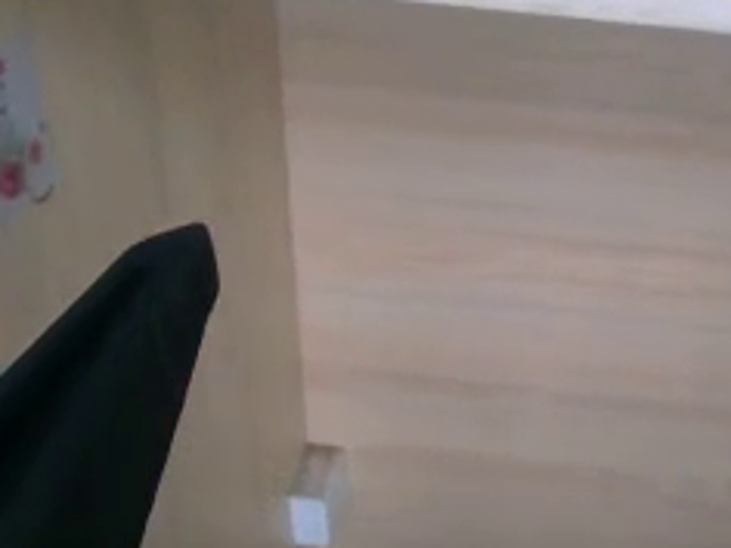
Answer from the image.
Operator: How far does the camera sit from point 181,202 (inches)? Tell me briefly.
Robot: Looking through the camera, point 181,202 is about 30.6 in away.
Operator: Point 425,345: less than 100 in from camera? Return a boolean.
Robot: true
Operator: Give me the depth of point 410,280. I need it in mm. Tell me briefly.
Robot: Point 410,280 appears at a camera distance of 1064 mm.
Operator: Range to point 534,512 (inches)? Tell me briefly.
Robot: The estimated depth of point 534,512 from the camera is 47.8 in.
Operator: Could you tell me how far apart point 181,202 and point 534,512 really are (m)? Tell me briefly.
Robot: The estimated distance from point 534,512 to point 181,202 is 0.650 m.
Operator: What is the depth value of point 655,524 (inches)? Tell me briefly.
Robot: From the lens, point 655,524 is about 46.8 in away.
